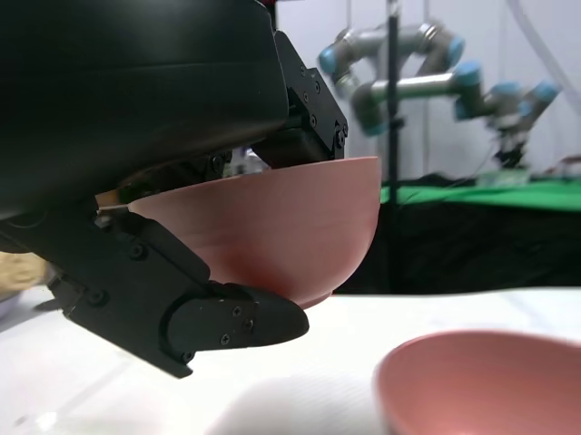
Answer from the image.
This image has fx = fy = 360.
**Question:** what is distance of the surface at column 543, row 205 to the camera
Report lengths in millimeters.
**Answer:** 805 mm.

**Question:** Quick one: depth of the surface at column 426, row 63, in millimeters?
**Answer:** 1843 mm.

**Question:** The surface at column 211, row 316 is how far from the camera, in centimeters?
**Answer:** 9.9 cm.

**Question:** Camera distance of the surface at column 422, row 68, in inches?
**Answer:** 73.4 in.

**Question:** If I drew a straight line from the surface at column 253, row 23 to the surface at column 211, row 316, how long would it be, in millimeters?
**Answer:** 74 mm.

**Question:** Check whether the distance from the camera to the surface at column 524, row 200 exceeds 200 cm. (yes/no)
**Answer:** No.

